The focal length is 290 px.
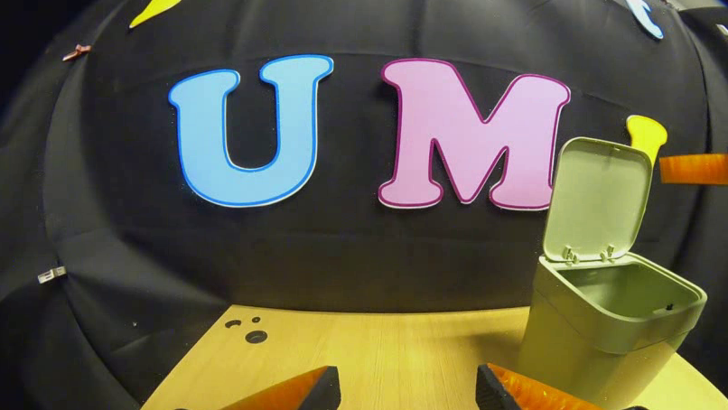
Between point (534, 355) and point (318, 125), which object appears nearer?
point (534, 355)

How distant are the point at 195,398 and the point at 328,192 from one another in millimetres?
512

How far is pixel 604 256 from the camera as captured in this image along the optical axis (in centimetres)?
31.9

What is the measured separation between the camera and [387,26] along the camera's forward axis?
411 mm

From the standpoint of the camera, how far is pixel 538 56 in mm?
396

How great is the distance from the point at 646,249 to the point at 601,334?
0.62 m

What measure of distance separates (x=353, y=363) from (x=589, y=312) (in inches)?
17.35

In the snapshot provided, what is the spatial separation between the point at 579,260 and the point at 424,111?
0.36 metres

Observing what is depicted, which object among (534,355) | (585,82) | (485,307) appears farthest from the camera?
(485,307)

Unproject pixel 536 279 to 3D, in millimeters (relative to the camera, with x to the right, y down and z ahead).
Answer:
(231, 108, 327)

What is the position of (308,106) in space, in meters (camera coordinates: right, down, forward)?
(-0.096, -0.190, 0.458)

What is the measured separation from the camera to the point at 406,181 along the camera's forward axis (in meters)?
0.49

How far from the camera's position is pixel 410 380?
0.42 meters

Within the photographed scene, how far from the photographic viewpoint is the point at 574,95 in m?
0.40

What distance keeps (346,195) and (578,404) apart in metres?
0.47

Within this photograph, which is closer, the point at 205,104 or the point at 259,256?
the point at 205,104

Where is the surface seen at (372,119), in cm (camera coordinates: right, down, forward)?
(1.1, -16.2, 46.3)

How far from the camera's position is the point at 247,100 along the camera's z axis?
1.511 ft

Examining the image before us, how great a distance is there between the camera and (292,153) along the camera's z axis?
48.3cm

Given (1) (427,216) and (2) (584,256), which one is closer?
(2) (584,256)

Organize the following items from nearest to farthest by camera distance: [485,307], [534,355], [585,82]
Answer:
[534,355]
[585,82]
[485,307]

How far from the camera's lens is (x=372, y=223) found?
0.53 meters

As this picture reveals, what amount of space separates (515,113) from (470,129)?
9.4 cm
